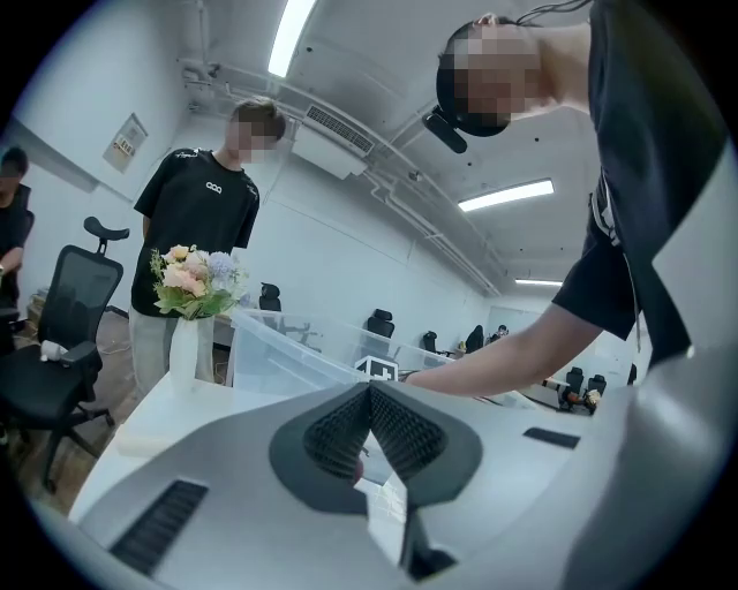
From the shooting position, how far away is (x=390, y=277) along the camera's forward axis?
127.18 inches

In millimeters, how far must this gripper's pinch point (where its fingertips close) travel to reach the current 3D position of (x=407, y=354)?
529

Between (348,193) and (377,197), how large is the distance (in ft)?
1.66

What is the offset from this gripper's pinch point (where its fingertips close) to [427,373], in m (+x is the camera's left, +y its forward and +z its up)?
(-0.109, 0.216, -0.105)

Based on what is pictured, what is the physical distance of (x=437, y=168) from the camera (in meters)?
2.48

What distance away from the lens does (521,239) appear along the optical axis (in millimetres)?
3323

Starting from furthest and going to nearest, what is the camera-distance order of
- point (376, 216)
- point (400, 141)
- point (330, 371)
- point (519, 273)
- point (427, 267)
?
1. point (519, 273)
2. point (427, 267)
3. point (376, 216)
4. point (400, 141)
5. point (330, 371)

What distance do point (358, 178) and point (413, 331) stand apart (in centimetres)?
316.3

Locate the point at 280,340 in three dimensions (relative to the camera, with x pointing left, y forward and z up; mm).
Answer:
(135, 247, -69)

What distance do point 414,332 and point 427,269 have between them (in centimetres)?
141.8

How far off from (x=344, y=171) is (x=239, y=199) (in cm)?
214.1

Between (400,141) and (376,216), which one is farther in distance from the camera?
(376,216)

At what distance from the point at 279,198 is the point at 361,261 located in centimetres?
158.0

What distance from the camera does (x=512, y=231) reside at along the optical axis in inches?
126.70

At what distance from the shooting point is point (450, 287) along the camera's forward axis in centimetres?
418.6

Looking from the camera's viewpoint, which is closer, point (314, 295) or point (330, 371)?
point (330, 371)

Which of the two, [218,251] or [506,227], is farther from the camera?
[506,227]

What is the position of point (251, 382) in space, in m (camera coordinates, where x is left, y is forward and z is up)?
(0.232, 0.288, -0.172)

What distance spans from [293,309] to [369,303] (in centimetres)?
128.0

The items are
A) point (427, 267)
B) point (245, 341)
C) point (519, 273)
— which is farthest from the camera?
point (519, 273)

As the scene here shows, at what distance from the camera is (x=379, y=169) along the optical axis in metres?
2.22

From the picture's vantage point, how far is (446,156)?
7.107 ft

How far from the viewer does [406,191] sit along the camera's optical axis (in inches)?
107.45

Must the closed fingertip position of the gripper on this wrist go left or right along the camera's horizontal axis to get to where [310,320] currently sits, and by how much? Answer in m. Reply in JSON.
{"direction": "left", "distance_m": 0.205}

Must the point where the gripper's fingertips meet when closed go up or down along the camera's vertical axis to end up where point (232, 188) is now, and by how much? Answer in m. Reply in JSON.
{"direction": "up", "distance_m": 0.492}

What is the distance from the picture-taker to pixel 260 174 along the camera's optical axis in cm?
191.8

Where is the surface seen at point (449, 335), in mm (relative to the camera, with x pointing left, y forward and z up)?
(-2144, 4399, -1089)
